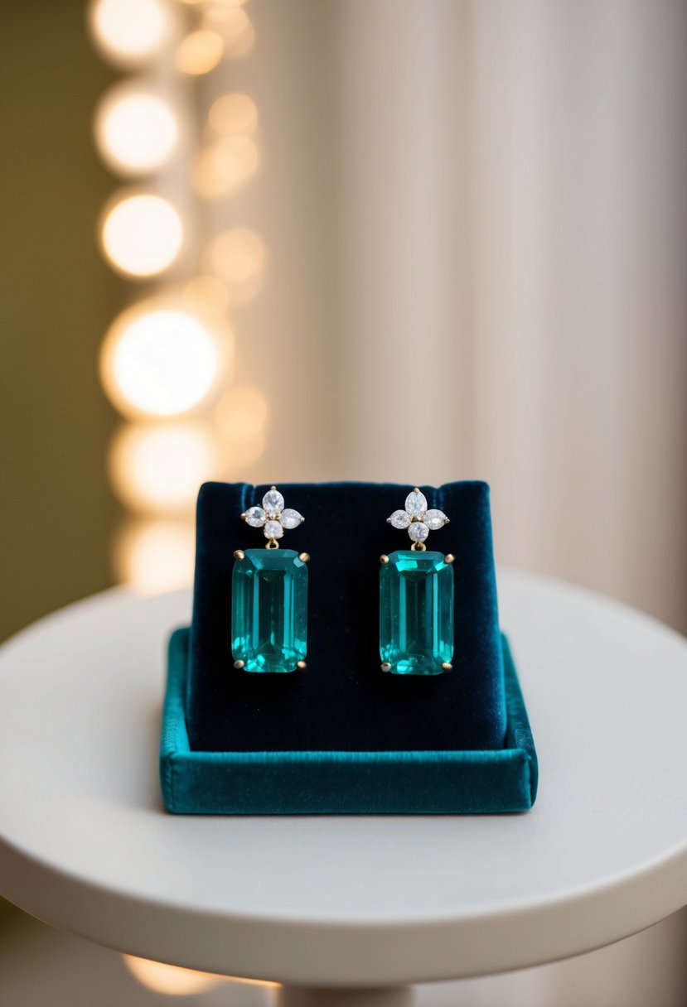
How long is the teal gemstone located at (269, 610) in reality (millimeters)? Number only.

23

Judging by the image, how wide do you think the earring located at (416, 596) is (millimeters)? Number only.

14

please estimate depth for the teal velvet base located at (341, 768)
Measure in millimeters. Number only.

282

